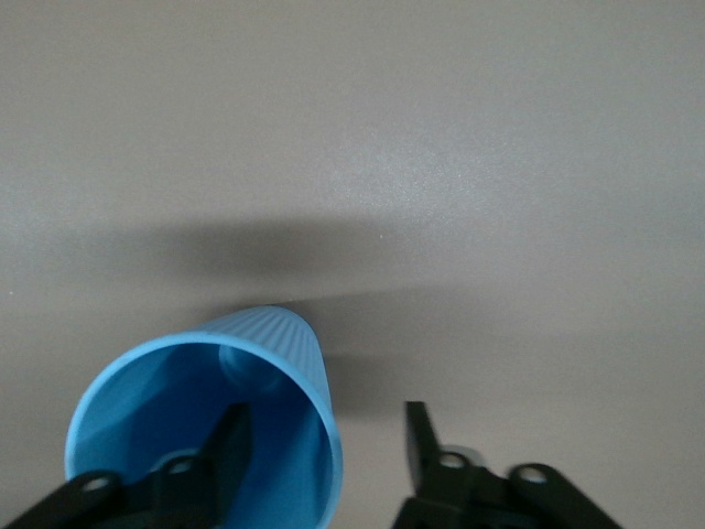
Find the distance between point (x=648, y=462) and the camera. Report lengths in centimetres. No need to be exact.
~24 centimetres
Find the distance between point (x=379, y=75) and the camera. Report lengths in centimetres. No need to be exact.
~21 centimetres
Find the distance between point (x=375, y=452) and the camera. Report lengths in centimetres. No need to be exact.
~23 centimetres
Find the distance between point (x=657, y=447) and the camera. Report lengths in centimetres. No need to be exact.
~24 centimetres
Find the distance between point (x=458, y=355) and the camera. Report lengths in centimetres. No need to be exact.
~23 centimetres
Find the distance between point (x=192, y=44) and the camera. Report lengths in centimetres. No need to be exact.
~21 centimetres
